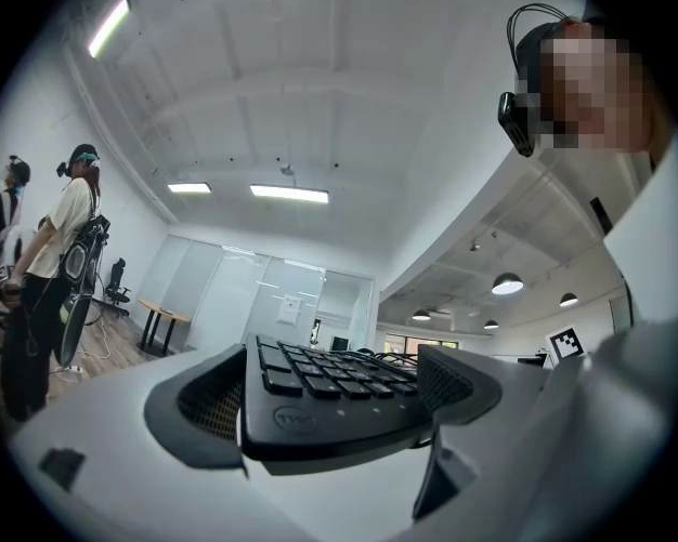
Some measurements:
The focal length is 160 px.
Compute the depth of pixel (323, 128) in camera coordinates. Report lengths in m.
about 1.29m
Compute the depth of pixel (351, 272) in camera coordinates. Report lengths in m.
about 2.67m
Compute the depth of pixel (283, 274) in camera coordinates. Report lengths in m.
about 2.15m
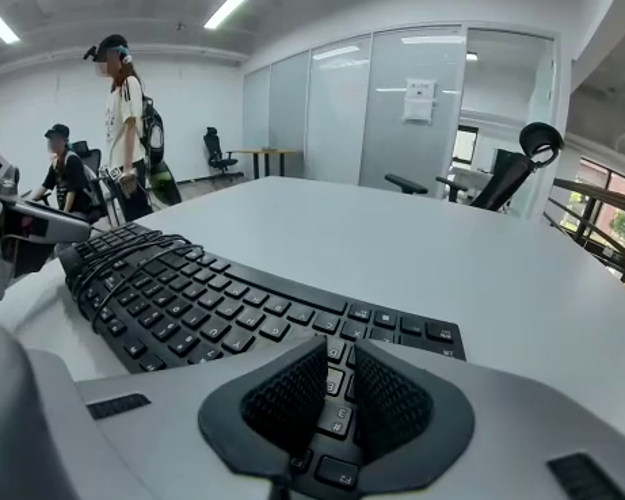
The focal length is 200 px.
Compute the depth of pixel (450, 99) in camera coordinates. Report lengths in m.
about 1.52m
Compute the depth of pixel (212, 64) in camera coordinates. Report lengths in m.
about 3.17m
Compute the depth of pixel (392, 65) in camera coordinates. Report lengths in m.
about 1.76m
